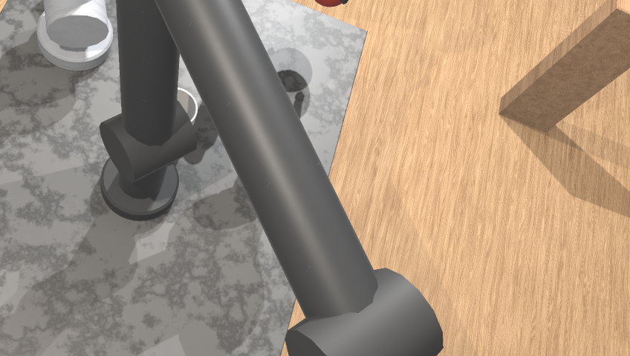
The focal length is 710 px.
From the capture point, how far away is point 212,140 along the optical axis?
1.227 metres

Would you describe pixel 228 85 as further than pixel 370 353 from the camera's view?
Yes

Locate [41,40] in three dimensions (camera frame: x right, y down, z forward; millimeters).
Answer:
(-449, -226, 1169)

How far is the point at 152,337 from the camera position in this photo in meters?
1.072

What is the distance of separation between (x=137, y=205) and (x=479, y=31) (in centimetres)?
180.6

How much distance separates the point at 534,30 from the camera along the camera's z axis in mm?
2666

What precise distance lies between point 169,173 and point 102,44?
0.257 metres

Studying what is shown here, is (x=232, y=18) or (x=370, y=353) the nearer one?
(x=370, y=353)

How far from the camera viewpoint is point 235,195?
1.200 metres

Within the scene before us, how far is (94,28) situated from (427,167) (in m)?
1.384

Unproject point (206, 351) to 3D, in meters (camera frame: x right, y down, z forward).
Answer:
(-0.166, 0.265, 1.088)

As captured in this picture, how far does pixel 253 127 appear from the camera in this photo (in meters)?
0.598

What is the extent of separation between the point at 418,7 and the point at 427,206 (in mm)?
762

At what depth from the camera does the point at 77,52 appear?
1178 mm

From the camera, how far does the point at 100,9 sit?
1.109 meters

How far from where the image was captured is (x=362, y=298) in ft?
1.919

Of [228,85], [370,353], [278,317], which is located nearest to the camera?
[370,353]

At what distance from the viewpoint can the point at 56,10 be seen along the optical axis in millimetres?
1079

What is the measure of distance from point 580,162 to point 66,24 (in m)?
1.917

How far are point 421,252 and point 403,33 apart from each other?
79.1 centimetres

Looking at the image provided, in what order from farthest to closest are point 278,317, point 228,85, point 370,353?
1. point 278,317
2. point 228,85
3. point 370,353

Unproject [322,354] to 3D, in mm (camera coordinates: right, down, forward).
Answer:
(6, 139, 559)

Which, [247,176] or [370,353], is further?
[247,176]
